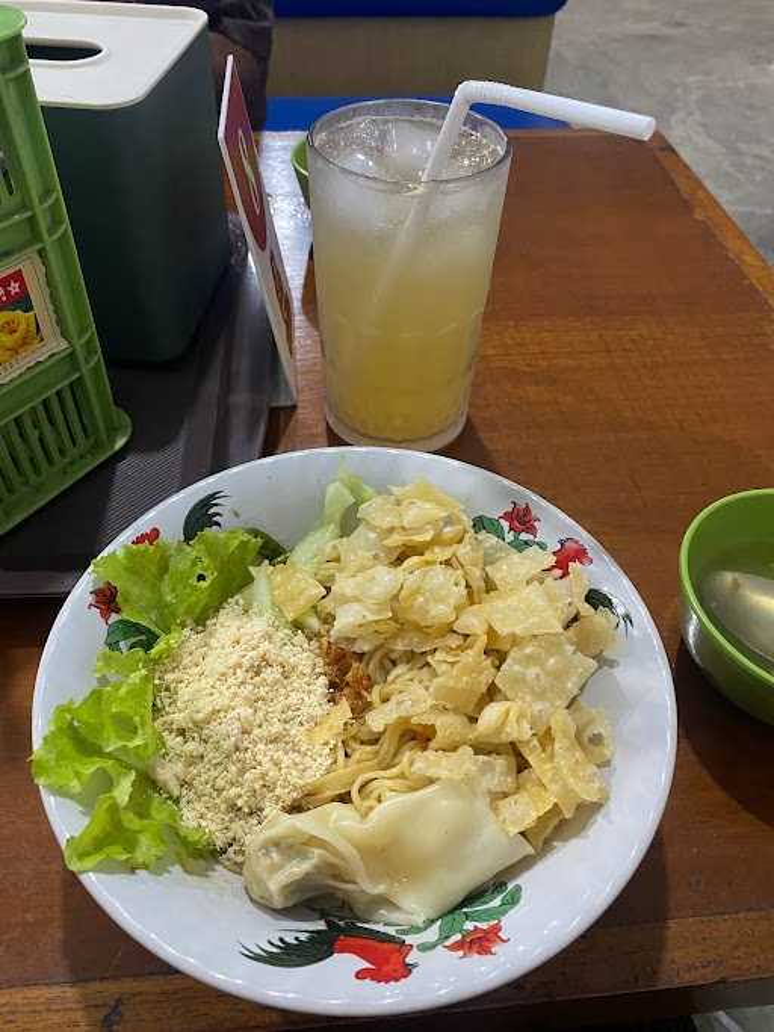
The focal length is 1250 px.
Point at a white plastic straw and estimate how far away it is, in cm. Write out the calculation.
Pixel: (501, 98)
Opposite edges: (374, 298), (616, 108)
Size in the image = sqrt((616 - 374)^2 + (298 - 108)^2) = 308 px
Actual size ≈ 11.3 cm
Depth = focal length * actual size / size in the image = 1250 * 11.3 / 308 = 45.9 cm
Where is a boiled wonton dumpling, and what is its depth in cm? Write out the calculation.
Pixel: (383, 852)
Opposite edges: (244, 871), (525, 840)
Size in the image = sqrt((525 - 244)^2 + (871 - 840)^2) = 283 px
Actual size ≈ 9.2 cm
Depth = focal length * actual size / size in the image = 1250 * 9.2 / 283 = 40.6 cm
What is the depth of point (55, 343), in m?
0.494
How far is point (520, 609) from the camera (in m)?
0.447
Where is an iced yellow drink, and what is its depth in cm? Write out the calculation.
Pixel: (396, 283)
Opposite edges: (396, 443), (405, 101)
Size in the image = sqrt((405 - 396)^2 + (443 - 101)^2) = 342 px
Actual size ≈ 14.4 cm
Depth = focal length * actual size / size in the image = 1250 * 14.4 / 342 = 52.6 cm
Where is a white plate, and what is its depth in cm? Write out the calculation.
Pixel: (544, 880)
Opposite edges: (37, 744), (667, 784)
Size in the image = sqrt((667 - 37)^2 + (784 - 744)^2) = 631 px
Actual size ≈ 20.1 cm
Depth = focal length * actual size / size in the image = 1250 * 20.1 / 631 = 39.8 cm
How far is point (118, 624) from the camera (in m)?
0.446
